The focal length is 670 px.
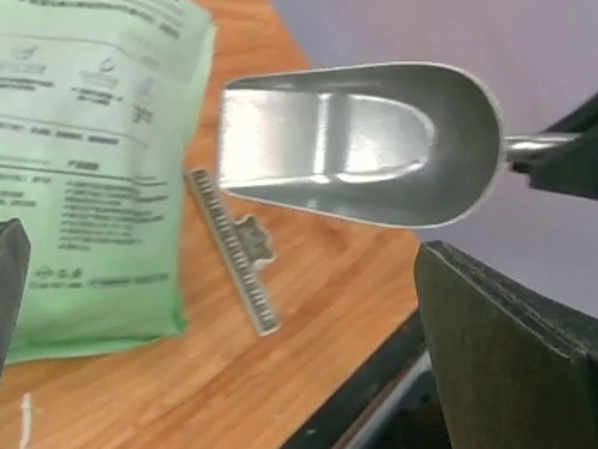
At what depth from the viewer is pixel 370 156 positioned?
0.336 meters

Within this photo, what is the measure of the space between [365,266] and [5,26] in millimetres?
463

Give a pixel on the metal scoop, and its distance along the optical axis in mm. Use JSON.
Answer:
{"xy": [358, 143], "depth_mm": 333}

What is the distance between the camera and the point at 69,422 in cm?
38.9

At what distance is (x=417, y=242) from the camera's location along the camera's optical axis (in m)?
0.822

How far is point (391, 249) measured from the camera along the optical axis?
76.9 centimetres

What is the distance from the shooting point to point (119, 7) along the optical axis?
1.232 feet

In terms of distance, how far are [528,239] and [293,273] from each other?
0.350m

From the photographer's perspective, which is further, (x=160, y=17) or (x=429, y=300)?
(x=160, y=17)

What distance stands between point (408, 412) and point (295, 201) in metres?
0.350

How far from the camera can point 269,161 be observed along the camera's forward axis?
320 mm

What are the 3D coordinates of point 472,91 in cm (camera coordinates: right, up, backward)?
(8.0, 6.3, -32.0)

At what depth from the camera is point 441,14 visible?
2.627 ft

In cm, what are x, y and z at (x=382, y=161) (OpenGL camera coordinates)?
(4.1, 3.2, -33.9)

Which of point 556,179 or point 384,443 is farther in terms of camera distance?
point 384,443

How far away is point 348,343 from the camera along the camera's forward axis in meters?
0.629

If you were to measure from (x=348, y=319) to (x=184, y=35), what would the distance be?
328 mm

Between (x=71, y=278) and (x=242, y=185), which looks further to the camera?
(x=71, y=278)
